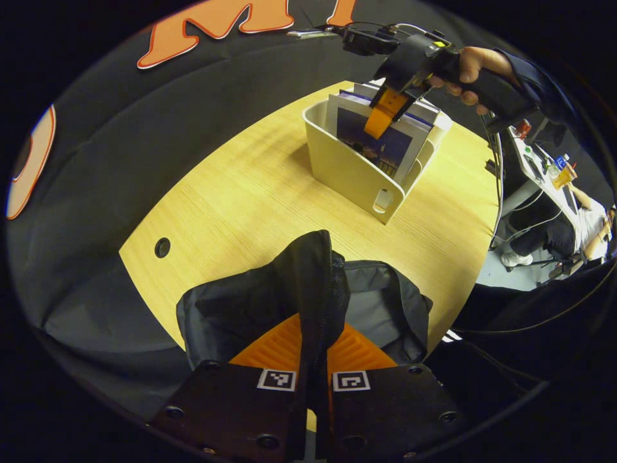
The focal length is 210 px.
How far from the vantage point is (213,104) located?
37.3cm

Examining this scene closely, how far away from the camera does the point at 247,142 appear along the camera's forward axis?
538 millimetres

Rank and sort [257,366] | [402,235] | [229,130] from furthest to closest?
[229,130], [402,235], [257,366]

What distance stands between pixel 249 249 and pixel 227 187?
199mm

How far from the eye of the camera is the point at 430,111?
9.40 inches

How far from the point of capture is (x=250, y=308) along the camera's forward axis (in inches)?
13.01

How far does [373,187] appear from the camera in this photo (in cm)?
34.8

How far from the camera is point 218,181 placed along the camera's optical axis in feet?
1.604

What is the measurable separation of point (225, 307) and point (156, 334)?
0.591 m

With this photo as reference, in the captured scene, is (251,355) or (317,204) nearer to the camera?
(251,355)

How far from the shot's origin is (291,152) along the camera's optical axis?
1.691ft

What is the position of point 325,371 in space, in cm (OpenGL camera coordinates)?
(0.7, -7.1, -7.2)

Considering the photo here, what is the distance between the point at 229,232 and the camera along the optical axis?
1.415ft

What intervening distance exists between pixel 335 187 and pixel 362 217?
97 mm

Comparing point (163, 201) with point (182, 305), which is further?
point (163, 201)

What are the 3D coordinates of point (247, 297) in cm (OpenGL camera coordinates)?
(-11.1, -13.4, -34.2)

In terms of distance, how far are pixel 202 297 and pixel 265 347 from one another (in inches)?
11.89
